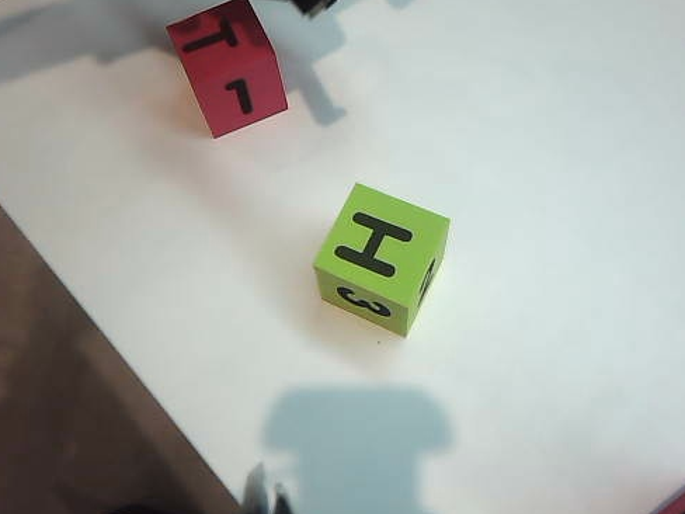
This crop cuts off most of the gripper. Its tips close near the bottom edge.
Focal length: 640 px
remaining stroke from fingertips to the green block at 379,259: 196 mm.
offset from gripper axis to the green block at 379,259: Right by 29 mm; down by 75 mm.
